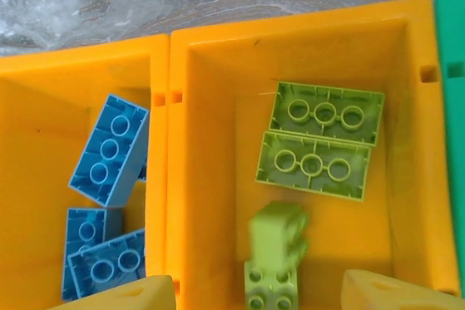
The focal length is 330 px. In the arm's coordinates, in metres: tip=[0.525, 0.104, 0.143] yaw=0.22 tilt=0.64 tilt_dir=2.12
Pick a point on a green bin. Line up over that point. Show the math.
Green bin: at (462, 130)
Spot straight below the gripper: (297, 252)
Gap right in the image ≈ 0.073 m
Gap up in the image ≈ 0.051 m
Image right, in the arm's axes = (cos(yaw), sin(yaw)) = (cos(0.22), sin(0.22)) = (0.976, 0.218)
Image up, in the arm's axes = (-sin(yaw), cos(yaw)) = (-0.218, 0.976)
Move = gap right * image right + gap up * image up = 0.073 * (0.976, 0.218) + 0.051 * (-0.218, 0.976) = (0.060, 0.066) m
Target = tip + move = (0.525, 0.104) + (0.060, 0.066) = (0.585, 0.170) m
Length of the move = sqrt(0.060^2 + 0.066^2) = 0.089 m
Already lined up (within 0.02 m)? 0.089 >= 0.02, so no
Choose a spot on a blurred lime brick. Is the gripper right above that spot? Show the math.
Blurred lime brick: at (278, 230)
Spot straight below the gripper: (297, 252)
Gap right in the image ≈ -0.007 m
Gap up in the image ≈ 0.013 m
Image right, in the arm's axes = (cos(yaw), sin(yaw)) = (cos(0.22), sin(0.22)) = (0.976, 0.218)
Image up, in the arm's axes = (-sin(yaw), cos(yaw)) = (-0.218, 0.976)
Move = gap right * image right + gap up * image up = -0.007 * (0.976, 0.218) + 0.013 * (-0.218, 0.976) = (-0.010, 0.011) m
Target = tip + move = (0.525, 0.104) + (-0.010, 0.011) = (0.515, 0.115) m
Length of the move = sqrt((-0.010)^2 + 0.011^2) = 0.015 m
Lined up (within 0.02 m)? 0.015 < 0.02, so yes
